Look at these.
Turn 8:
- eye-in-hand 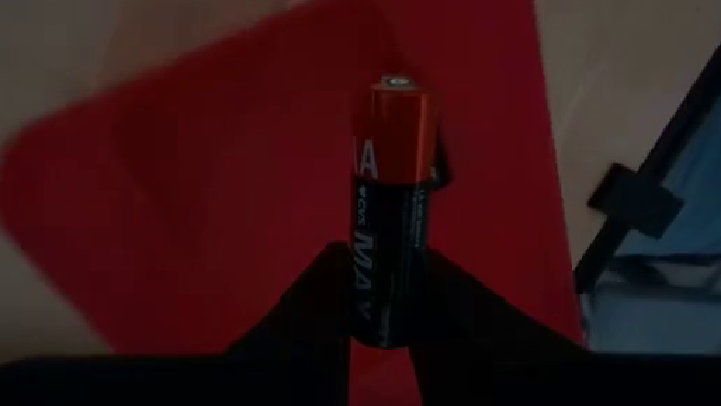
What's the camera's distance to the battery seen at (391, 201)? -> The depth is 7.5cm.
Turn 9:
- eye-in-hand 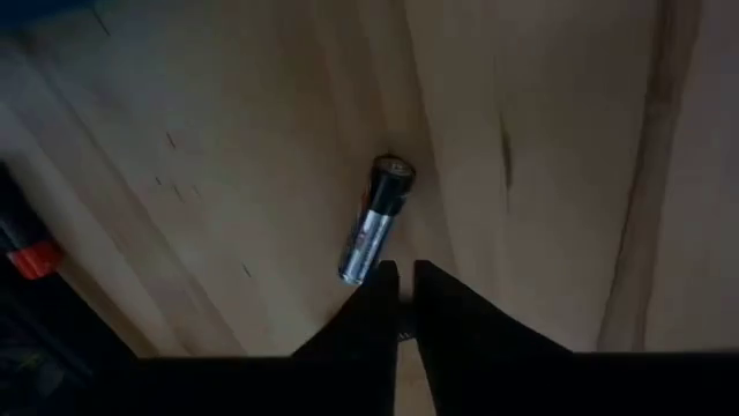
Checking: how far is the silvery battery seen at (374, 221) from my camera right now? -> About 12.1cm.
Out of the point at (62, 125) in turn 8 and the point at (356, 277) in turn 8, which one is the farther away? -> The more distant is the point at (62, 125) in turn 8.
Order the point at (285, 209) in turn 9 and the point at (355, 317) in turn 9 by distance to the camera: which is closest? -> The closer one is the point at (355, 317) in turn 9.
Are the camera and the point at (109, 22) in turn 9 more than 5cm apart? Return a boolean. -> True
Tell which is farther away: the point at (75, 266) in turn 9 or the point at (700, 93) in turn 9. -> The more distant is the point at (75, 266) in turn 9.
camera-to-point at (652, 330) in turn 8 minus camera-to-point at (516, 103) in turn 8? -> The point at (652, 330) in turn 8 is farther by 9.1cm.
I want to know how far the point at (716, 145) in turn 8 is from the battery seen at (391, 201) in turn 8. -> approx 25.6cm
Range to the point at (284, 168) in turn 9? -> Roughly 12.2cm.
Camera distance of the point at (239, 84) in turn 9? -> The camera is 10.8cm from the point at (239, 84) in turn 9.
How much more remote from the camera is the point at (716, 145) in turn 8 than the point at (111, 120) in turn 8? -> Just about 10.3cm.
